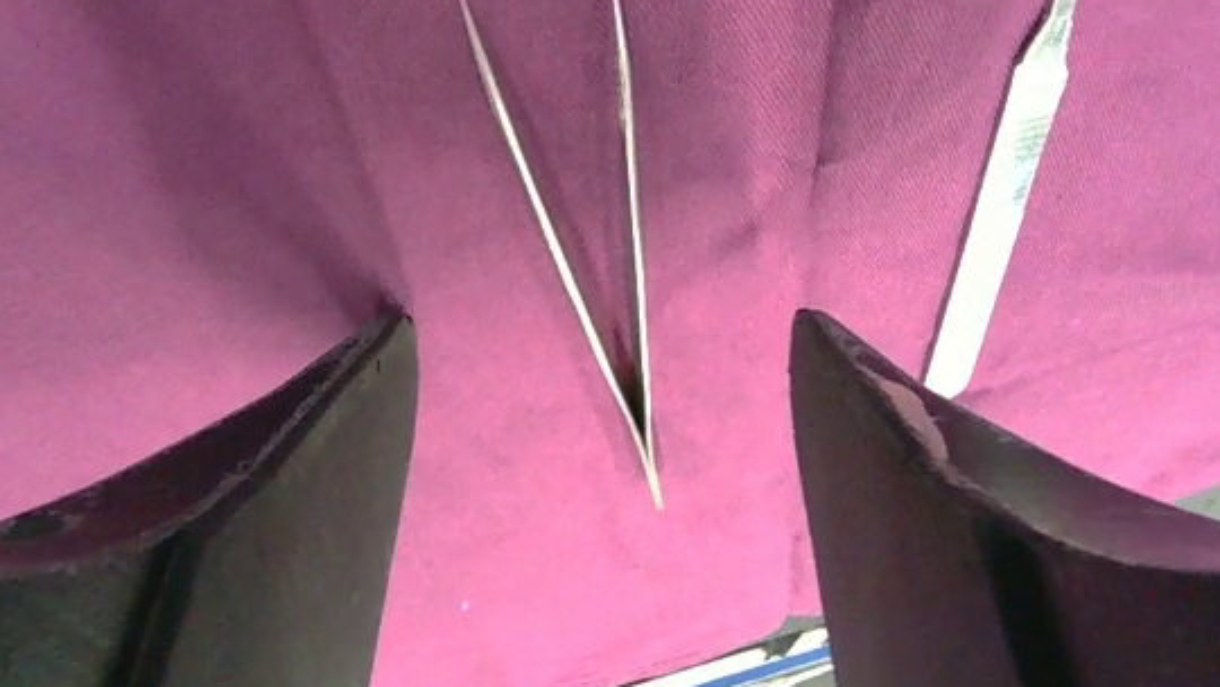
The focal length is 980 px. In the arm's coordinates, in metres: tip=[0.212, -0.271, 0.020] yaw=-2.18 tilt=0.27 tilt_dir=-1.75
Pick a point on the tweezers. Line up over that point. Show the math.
Tweezers: at (486, 68)
Where the gripper would land: (583, 286)
Error right in the picture ≈ -0.011 m
Error up in the picture ≈ 0.046 m
Picture right, in the arm's axes = (cos(yaw), sin(yaw)) = (cos(-2.18), sin(-2.18)) = (-0.572, -0.820)
Picture up, in the arm's axes = (-sin(yaw), cos(yaw)) = (0.820, -0.572)
Move = error right × picture right + error up × picture up = -0.011 × (-0.572, -0.820) + 0.046 × (0.820, -0.572) = (0.044, -0.017) m
New position = tip + move = (0.212, -0.271) + (0.044, -0.017) = (0.256, -0.288) m
Distance to move = √(0.044² + (-0.017)²) = 0.047 m
Lined up already (within 0.02 m)? 0.047 ≥ 0.02, so no
